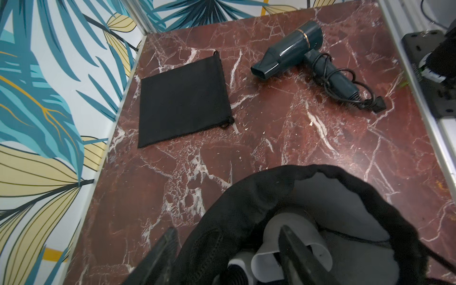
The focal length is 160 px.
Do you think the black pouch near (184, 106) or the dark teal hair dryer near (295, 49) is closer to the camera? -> the dark teal hair dryer
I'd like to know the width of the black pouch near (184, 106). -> about 24.5 cm
